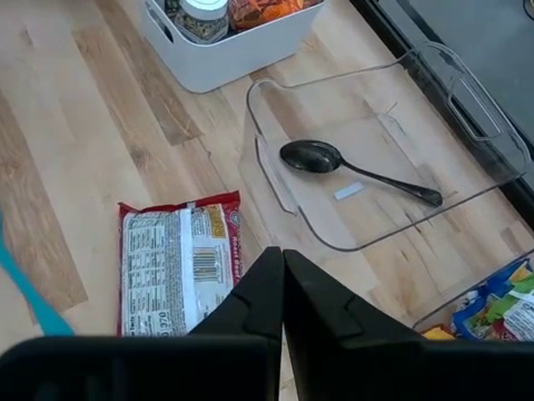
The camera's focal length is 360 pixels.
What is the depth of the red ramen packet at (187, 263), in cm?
31.5
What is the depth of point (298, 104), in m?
0.459
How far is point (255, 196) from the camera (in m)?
0.394
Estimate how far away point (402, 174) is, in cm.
44.8
